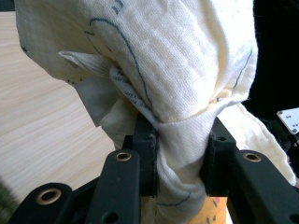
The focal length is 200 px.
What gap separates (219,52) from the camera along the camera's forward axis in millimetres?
79

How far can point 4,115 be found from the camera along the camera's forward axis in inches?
11.29

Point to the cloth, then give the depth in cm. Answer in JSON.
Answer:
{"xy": [164, 70], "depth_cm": 7.5}

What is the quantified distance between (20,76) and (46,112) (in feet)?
0.25

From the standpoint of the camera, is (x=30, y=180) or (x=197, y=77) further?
(x=30, y=180)

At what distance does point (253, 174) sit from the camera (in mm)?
61

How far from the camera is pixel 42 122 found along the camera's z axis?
30.9cm

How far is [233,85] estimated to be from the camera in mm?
89

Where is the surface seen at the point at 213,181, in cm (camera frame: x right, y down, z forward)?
(2.6, 2.8, 8.0)

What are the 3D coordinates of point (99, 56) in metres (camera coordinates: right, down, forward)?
(-0.022, -0.025, 0.092)

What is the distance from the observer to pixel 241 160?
0.223 ft

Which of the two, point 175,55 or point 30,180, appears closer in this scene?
point 175,55

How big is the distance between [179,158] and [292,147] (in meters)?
0.51

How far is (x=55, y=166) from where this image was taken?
0.28 m

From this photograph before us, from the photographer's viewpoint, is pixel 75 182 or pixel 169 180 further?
pixel 75 182

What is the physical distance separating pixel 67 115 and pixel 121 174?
303mm

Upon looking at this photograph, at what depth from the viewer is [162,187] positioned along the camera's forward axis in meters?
0.08
